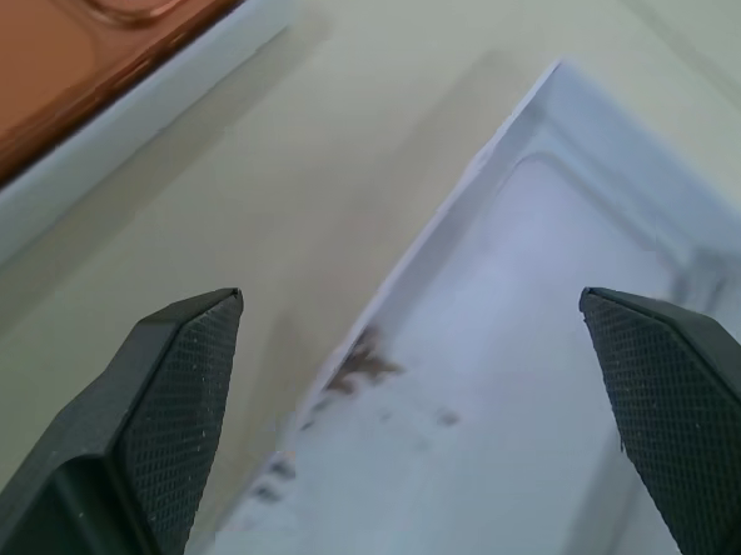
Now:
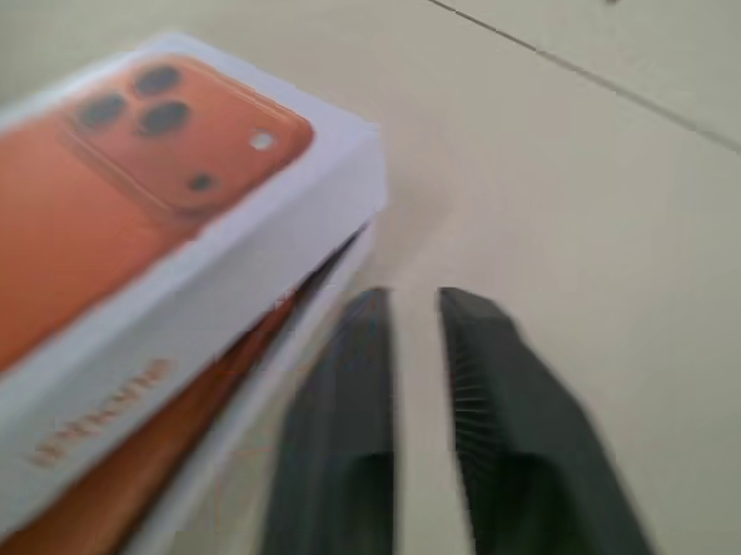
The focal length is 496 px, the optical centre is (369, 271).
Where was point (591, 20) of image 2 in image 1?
out of view
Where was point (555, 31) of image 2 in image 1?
out of view
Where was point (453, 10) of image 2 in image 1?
out of view
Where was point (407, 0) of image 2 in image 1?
out of view
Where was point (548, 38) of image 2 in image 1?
out of view
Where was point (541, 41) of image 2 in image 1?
out of view
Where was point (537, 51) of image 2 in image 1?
out of view
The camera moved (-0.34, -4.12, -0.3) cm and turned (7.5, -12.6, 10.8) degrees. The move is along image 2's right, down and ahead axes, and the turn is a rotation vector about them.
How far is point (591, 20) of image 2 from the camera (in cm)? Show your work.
Same point in image 1: out of view, so can't triangulate
Depth ≈ 22.7 cm
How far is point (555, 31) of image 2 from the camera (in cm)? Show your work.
Same point in image 1: out of view, so can't triangulate
Depth ≈ 22.3 cm
